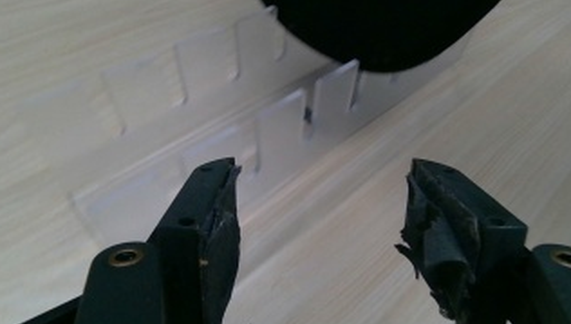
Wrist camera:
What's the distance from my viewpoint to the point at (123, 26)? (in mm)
331 millimetres
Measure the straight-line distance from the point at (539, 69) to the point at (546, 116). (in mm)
64 millimetres
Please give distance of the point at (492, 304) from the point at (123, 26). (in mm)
341 millimetres
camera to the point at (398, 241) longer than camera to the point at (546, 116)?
nope
